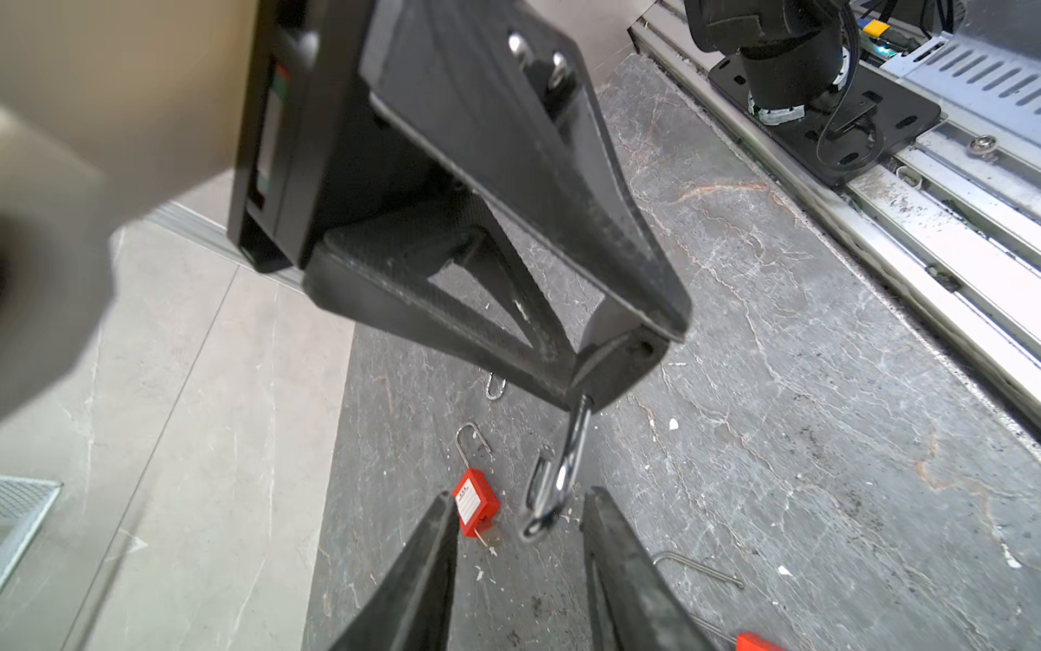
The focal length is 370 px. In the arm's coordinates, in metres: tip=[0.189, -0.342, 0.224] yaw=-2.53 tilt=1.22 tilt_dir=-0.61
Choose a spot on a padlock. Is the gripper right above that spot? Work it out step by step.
Padlock: at (475, 498)
Going straight down, the gripper lands at: (752, 552)
Offset right in the picture ≈ -0.224 m
Offset up in the picture ≈ 0.050 m
Picture right, in the arm's axes = (cos(yaw), sin(yaw)) = (cos(-2.53), sin(-2.53)) = (-0.819, -0.574)
Picture up, in the arm's axes = (-sin(yaw), cos(yaw)) = (0.574, -0.819)
Move = offset right * picture right + offset up * picture up = -0.224 * (-0.819, -0.574) + 0.050 * (0.574, -0.819) = (0.212, 0.088) m
New position = tip + move = (0.189, -0.342) + (0.212, 0.088) = (0.401, -0.254) m
Length of the move = sqrt(0.212^2 + 0.088^2) = 0.230 m
Lined up (within 0.02 m)? 0.230 >= 0.02, so no
